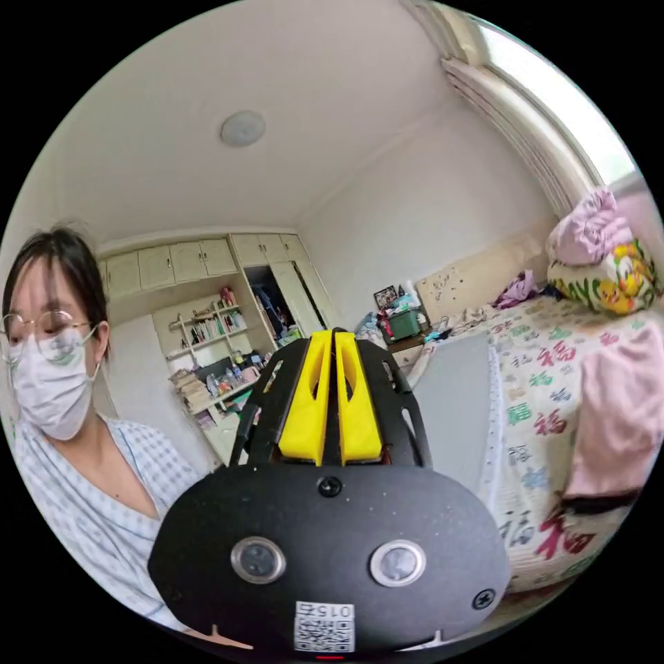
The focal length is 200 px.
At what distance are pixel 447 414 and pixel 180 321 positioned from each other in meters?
2.610

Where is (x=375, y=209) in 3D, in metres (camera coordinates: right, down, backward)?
(0.532, -1.611, -2.121)

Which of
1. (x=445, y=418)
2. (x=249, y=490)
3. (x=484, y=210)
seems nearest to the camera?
(x=249, y=490)

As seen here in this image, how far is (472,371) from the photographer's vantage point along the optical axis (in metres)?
0.841

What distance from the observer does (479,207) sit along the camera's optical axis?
54.82 inches

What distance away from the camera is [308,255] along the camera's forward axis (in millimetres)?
2974

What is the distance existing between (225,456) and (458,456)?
6.483 ft

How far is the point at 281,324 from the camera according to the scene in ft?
7.778

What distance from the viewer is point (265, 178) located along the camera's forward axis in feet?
5.296

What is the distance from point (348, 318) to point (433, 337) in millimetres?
1437

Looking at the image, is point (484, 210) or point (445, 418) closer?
point (445, 418)

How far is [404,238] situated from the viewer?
2026mm

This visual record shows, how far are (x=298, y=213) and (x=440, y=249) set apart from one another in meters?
2.054

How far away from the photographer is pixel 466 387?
0.748m

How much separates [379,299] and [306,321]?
100.6cm

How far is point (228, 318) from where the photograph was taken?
90.60 inches

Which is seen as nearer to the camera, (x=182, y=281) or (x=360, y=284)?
(x=182, y=281)

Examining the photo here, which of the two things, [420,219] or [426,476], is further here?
[420,219]

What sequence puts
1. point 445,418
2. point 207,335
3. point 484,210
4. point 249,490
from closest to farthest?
point 249,490, point 445,418, point 484,210, point 207,335

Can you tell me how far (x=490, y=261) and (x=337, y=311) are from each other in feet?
6.960

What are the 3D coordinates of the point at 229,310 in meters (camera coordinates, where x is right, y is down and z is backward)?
(-1.360, -0.362, -2.337)

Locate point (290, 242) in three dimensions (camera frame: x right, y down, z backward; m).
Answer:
(-0.663, -1.483, -2.801)

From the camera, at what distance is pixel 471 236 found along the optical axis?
1.555 metres
